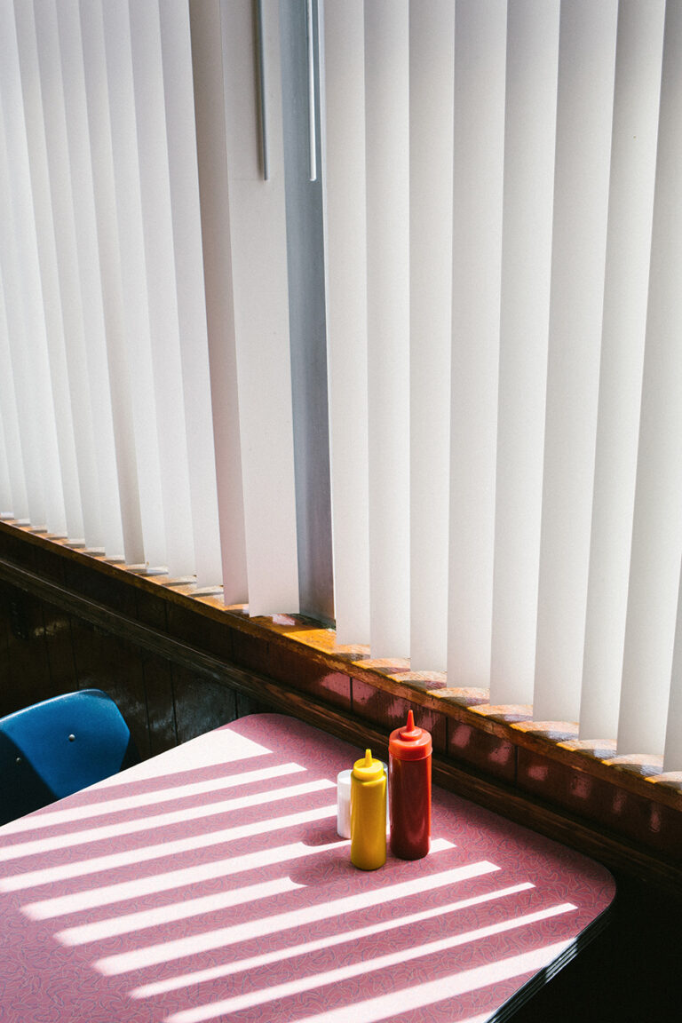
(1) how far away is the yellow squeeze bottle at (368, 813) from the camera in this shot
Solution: Roughly 5.8 feet
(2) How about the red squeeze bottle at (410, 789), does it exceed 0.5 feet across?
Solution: Nope
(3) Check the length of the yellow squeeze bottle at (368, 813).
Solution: Roughly 0.6 feet
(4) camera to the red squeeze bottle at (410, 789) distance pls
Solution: Roughly 5.9 feet
